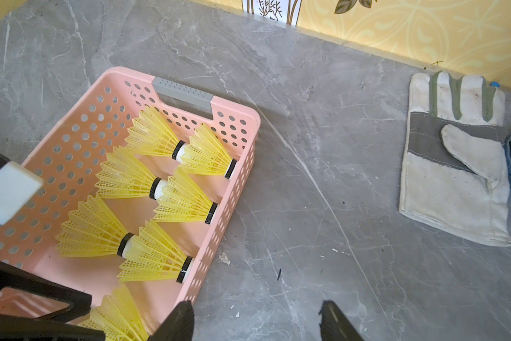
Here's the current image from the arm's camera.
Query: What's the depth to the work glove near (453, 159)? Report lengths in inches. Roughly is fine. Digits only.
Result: 13
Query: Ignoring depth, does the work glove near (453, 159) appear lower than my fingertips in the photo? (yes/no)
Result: No.
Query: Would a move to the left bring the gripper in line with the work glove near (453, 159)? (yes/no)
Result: No.
